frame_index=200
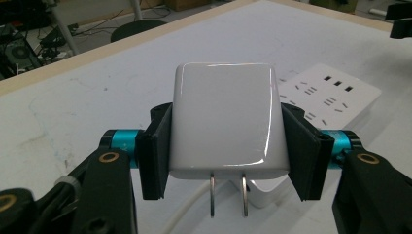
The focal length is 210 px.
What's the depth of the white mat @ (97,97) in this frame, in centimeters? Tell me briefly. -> Somewhere near 29.9 centimetres.
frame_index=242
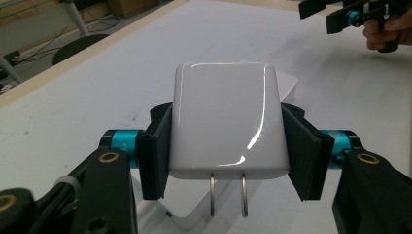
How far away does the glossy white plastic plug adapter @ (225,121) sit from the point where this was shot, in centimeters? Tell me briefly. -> It's roughly 9.3 centimetres from the lens.
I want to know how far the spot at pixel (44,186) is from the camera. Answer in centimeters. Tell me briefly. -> Roughly 22.7 centimetres from the viewpoint.
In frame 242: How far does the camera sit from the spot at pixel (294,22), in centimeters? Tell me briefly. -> 44.5 centimetres.
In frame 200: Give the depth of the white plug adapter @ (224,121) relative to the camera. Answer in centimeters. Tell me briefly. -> Depth: 9.3 centimetres.
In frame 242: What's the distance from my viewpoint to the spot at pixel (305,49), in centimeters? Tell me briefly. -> I'd say 37.0 centimetres.
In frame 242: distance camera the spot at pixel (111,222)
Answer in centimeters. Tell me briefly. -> It's roughly 4.6 centimetres from the lens.
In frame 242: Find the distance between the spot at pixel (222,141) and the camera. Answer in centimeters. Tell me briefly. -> Maybe 9.0 centimetres.
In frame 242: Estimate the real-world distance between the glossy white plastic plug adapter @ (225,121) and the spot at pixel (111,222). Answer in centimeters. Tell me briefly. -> Best guess: 6.0 centimetres.
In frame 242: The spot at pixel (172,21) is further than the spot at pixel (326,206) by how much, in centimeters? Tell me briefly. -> The spot at pixel (172,21) is 31.6 centimetres farther back.
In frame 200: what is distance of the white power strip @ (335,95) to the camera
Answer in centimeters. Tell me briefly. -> Maybe 25.1 centimetres.
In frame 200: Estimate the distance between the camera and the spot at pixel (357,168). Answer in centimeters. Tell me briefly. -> It's 6.4 centimetres away.
